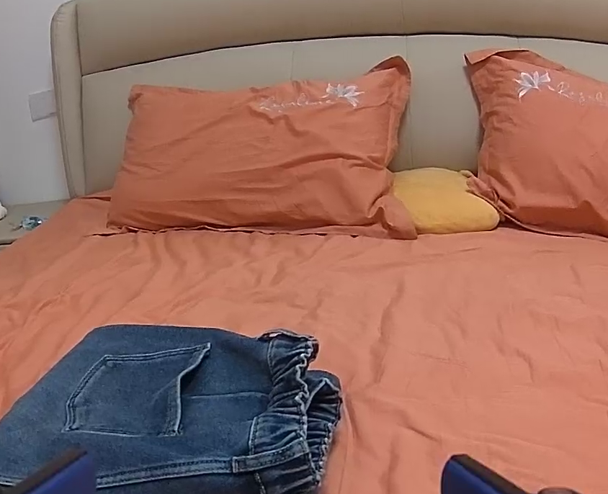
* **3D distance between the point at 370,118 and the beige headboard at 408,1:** 307 millimetres
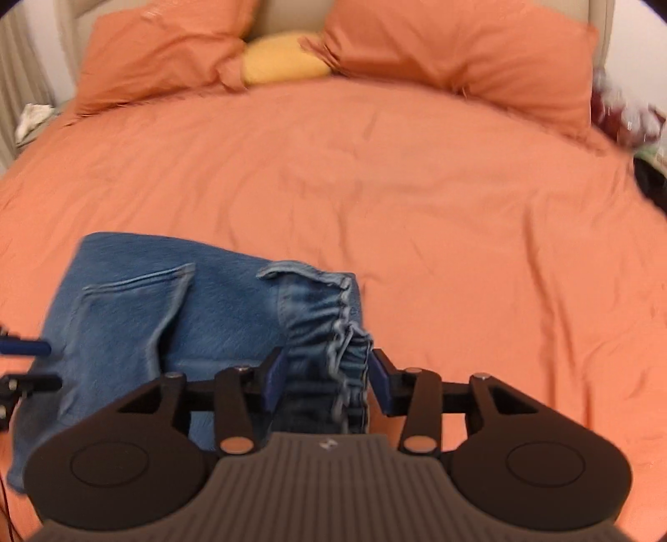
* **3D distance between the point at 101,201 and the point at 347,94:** 527 millimetres
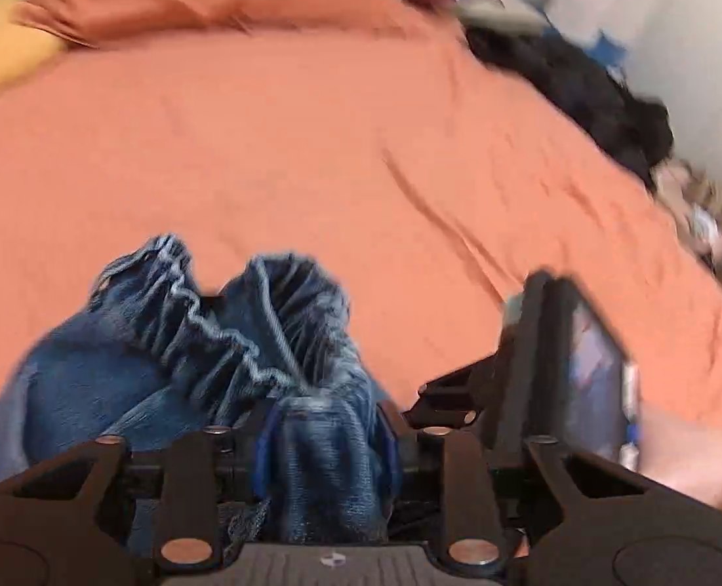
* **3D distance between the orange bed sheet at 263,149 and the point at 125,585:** 486 millimetres
